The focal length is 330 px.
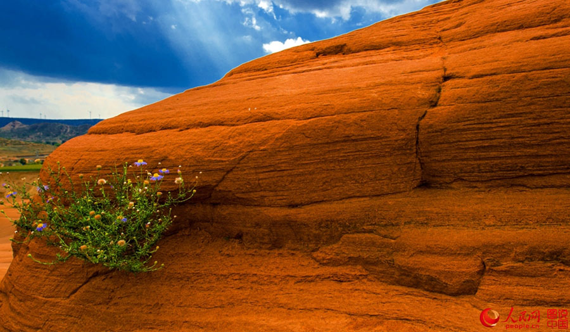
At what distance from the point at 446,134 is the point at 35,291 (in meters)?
5.76

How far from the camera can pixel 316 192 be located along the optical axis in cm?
433

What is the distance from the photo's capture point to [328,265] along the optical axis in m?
4.25

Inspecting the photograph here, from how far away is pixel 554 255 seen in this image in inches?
145

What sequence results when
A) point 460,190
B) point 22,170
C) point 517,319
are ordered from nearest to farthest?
point 517,319 < point 460,190 < point 22,170

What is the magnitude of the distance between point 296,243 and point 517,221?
2.67m

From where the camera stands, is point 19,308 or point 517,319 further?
point 19,308

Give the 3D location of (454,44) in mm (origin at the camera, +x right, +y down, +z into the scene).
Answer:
(2591, -1855, 5086)

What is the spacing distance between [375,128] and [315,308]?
7.50 feet

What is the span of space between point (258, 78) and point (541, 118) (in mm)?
4217

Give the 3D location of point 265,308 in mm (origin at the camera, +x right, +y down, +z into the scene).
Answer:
(-231, 1708, 3979)

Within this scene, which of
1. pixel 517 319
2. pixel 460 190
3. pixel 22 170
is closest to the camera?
pixel 517 319

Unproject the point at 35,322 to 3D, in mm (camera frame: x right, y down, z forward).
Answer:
(-3258, 2041, 4348)

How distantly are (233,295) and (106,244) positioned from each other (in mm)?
1641

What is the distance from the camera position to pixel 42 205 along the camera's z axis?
15.8 ft

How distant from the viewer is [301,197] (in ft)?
14.3

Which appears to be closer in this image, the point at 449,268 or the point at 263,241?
the point at 449,268

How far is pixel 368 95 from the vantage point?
14.3ft

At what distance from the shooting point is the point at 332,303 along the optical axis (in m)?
3.91

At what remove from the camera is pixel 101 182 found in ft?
13.3

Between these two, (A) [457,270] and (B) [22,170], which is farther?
(B) [22,170]

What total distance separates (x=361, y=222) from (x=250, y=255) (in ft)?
5.09

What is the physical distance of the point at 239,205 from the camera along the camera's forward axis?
4637mm
